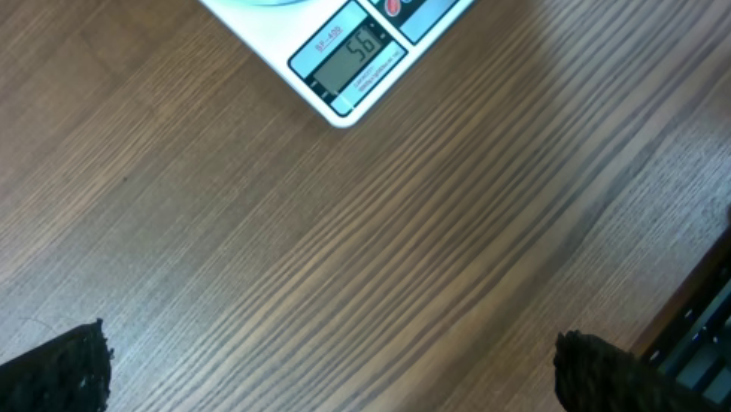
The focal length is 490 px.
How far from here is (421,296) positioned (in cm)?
33.6

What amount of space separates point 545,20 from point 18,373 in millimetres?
372

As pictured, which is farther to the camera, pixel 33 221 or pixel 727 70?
pixel 727 70

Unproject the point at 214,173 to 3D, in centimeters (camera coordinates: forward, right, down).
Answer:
(33.1, -10.5, -2.2)

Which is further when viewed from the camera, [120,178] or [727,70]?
[727,70]

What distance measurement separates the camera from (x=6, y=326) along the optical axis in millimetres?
316

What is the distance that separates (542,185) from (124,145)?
0.963 ft

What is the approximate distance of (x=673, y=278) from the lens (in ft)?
1.14

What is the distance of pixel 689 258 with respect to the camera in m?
0.35

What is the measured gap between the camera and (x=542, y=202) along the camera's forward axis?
34.5 centimetres

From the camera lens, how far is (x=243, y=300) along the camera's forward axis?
0.33 metres

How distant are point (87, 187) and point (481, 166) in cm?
27.4

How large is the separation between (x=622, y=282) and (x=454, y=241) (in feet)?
0.40

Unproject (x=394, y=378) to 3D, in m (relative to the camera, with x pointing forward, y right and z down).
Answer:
(0.332, 0.019, 0.116)

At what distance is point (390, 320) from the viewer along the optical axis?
0.33 m

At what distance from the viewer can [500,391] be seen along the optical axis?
336 mm

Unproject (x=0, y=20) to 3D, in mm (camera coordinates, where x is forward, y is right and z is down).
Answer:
(326, -261, -132)

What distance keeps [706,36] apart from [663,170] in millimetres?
108

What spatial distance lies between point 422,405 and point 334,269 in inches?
4.26

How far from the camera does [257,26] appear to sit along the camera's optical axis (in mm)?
318
